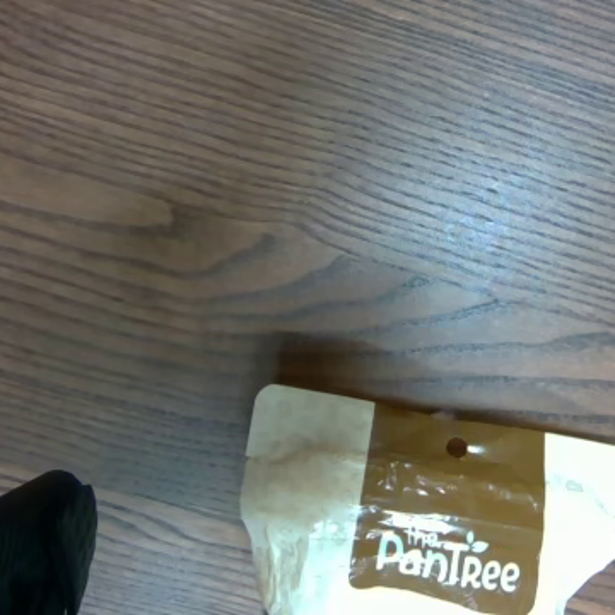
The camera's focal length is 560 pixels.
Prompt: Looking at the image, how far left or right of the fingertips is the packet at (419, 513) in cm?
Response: 2.4 to the right

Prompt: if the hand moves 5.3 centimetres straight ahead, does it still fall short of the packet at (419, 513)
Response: yes

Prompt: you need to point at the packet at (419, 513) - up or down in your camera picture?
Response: down

